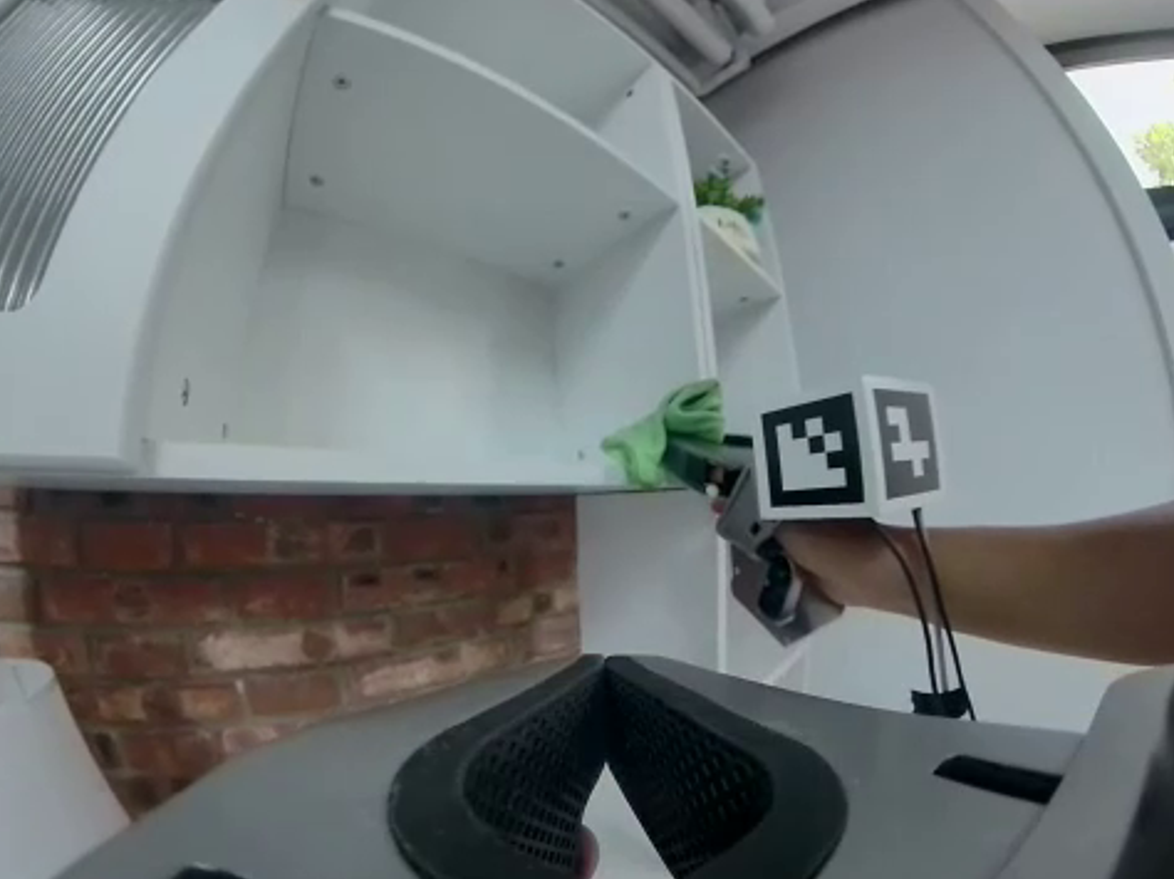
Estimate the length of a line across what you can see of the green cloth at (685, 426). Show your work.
Actual size ≈ 9.9 cm
Edges: (623, 470), (723, 400)
Size in the image = √((723 - 623)² + (470 - 400)²) = 122 px
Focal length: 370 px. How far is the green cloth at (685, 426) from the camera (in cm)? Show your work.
Depth = focal length · actual size / size in the image = 370 · 9.9 / 122 = 30.0 cm
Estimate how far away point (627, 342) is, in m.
0.439
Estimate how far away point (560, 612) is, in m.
0.605
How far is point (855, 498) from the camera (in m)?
0.154
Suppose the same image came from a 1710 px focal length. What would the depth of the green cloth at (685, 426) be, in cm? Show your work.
Depth = focal length · actual size / size in the image = 1710 · 9.9 / 122 = 138.8 cm
